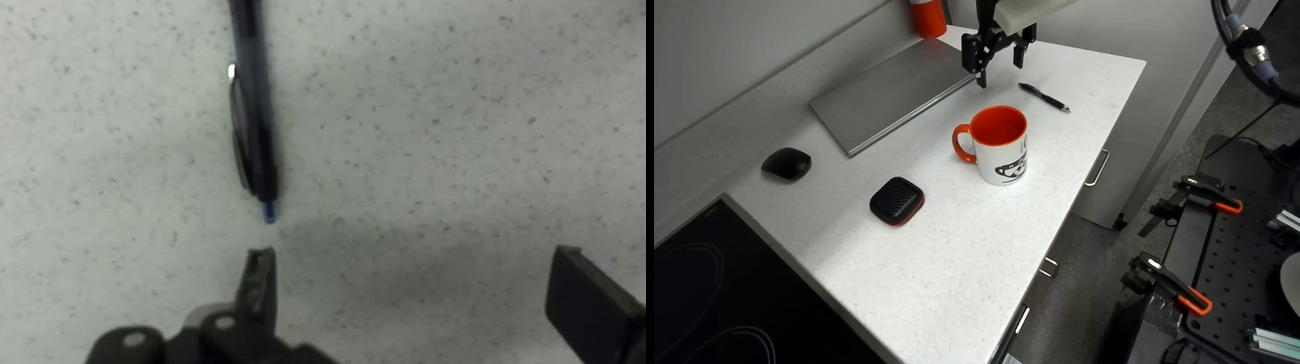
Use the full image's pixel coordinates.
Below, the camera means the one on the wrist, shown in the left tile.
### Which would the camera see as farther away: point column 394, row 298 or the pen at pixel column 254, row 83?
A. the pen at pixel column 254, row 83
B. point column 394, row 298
B

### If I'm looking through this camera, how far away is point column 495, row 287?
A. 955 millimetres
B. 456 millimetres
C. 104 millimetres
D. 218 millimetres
D

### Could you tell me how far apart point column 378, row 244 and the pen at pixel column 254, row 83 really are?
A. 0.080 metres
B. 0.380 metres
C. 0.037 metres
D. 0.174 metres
A

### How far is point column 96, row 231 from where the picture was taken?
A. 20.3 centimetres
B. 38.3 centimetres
A

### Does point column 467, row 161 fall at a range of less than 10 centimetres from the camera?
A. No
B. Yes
A

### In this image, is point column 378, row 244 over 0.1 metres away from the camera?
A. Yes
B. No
A

